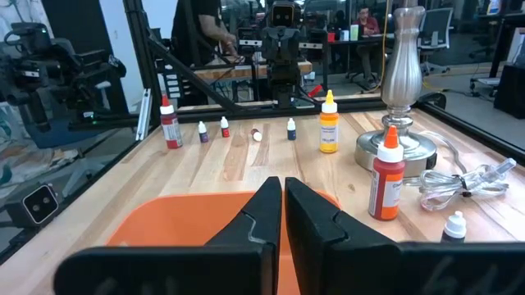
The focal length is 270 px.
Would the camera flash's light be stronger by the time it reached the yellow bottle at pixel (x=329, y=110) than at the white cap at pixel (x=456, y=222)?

no

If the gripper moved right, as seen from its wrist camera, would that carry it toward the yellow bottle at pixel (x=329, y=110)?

yes

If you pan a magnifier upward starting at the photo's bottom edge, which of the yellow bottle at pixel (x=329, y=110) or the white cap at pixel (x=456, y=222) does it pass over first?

the white cap

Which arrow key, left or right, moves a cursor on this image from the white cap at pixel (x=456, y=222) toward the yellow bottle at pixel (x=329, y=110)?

left

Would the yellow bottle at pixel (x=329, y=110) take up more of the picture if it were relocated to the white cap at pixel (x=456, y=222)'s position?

yes

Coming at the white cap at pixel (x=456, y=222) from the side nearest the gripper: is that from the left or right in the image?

left

